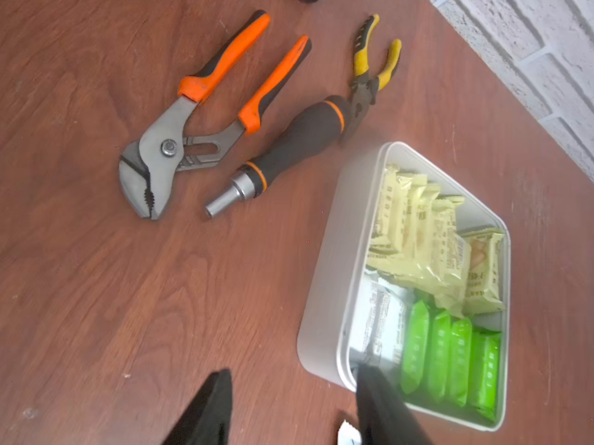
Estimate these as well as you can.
What distance along the pointing axis separates the jaws from the box at column 329, row 280? [cm] No need to be exact.

roughly 13 cm

Before grasping the box at column 329, row 280, does the gripper need to go left?

no

